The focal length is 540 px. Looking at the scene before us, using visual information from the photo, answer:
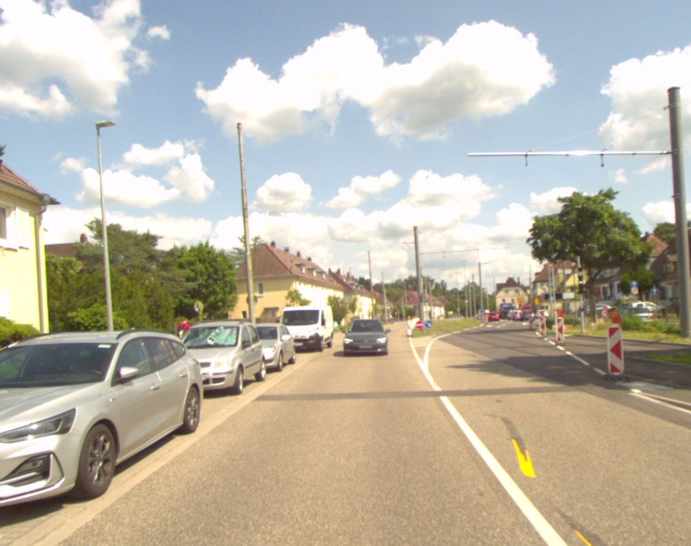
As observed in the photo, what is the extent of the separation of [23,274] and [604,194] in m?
36.9

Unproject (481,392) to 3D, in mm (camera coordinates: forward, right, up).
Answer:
(11237, 2916, -2575)

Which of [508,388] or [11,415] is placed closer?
[11,415]

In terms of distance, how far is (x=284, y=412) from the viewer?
968 centimetres

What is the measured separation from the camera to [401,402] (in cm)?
1044

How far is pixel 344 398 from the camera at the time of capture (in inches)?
434

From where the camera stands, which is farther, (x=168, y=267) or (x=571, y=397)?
(x=168, y=267)

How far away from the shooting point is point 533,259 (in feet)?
148

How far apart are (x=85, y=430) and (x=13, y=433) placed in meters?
0.55

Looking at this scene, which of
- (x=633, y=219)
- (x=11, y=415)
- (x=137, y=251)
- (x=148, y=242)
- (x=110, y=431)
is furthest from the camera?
(x=148, y=242)

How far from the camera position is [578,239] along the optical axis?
39215 millimetres

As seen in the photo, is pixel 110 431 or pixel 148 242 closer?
pixel 110 431

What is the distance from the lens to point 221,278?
57.5 m

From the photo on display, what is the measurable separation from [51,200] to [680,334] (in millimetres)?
26694

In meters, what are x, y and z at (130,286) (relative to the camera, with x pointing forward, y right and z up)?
(26.31, -10.21, -0.76)

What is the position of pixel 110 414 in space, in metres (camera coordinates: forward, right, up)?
(5.10, -2.20, -1.35)

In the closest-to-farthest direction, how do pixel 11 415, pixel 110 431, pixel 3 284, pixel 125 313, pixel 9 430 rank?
1. pixel 9 430
2. pixel 11 415
3. pixel 110 431
4. pixel 3 284
5. pixel 125 313

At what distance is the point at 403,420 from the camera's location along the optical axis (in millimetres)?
8602

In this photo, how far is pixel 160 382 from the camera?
260 inches

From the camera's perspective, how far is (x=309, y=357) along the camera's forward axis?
873 inches

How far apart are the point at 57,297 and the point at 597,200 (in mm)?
33813

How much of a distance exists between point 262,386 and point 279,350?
2.49 m

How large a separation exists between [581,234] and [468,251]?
1256 centimetres
